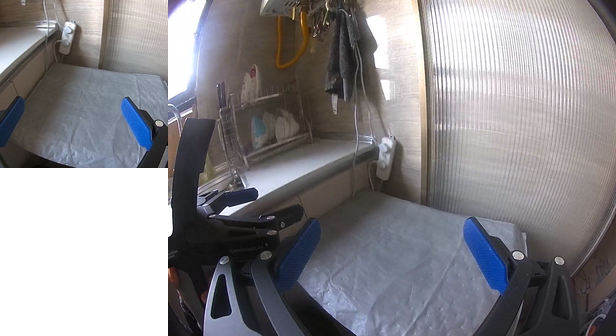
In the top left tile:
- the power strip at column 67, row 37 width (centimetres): 5.7
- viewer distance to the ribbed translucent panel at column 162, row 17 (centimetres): 37.4
